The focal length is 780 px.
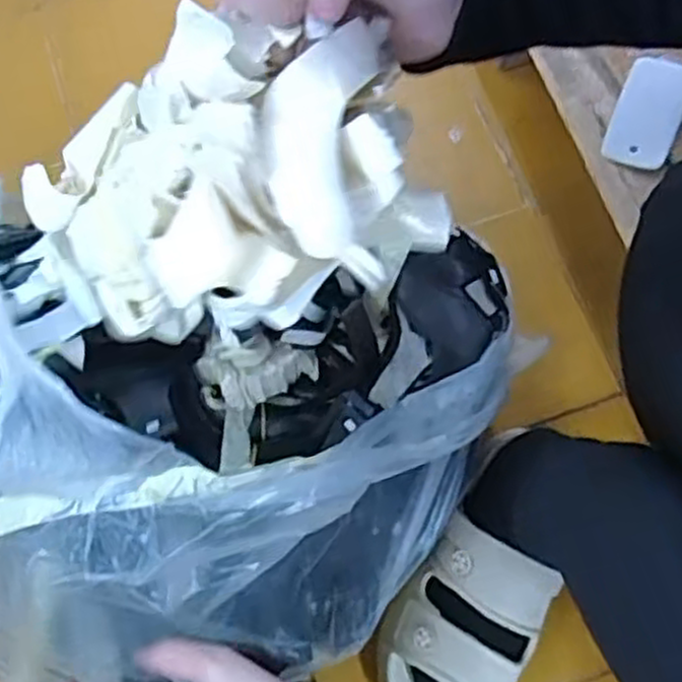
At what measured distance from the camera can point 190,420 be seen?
53.0cm

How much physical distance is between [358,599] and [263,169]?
0.340 metres

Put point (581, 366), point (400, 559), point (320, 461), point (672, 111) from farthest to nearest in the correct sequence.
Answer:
1. point (581, 366)
2. point (672, 111)
3. point (400, 559)
4. point (320, 461)

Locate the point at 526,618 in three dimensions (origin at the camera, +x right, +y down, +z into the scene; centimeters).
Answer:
(13.3, 19.8, 58.5)

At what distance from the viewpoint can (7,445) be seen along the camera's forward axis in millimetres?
334

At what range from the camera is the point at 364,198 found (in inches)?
11.69

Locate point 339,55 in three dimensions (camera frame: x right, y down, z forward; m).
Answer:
(-0.001, -0.108, 0.289)

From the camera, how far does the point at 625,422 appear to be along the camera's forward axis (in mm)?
702

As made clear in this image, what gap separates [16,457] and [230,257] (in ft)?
0.422

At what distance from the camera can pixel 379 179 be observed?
28.9 centimetres

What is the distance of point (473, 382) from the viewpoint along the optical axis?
535 mm

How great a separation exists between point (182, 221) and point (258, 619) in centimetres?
27.8

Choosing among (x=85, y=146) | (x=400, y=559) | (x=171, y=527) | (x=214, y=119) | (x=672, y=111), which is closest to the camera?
(x=214, y=119)

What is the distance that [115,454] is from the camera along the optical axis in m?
0.347

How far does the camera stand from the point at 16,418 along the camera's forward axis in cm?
33.3

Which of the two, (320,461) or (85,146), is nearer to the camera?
(85,146)

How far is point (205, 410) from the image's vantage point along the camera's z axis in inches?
21.46

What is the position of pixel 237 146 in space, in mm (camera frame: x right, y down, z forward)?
(-37, -70, 277)

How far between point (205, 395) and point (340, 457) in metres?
0.131

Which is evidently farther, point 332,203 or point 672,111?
point 672,111

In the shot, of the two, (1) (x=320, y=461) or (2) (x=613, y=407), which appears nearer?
(1) (x=320, y=461)

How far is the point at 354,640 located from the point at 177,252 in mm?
319

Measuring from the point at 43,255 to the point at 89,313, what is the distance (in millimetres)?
38
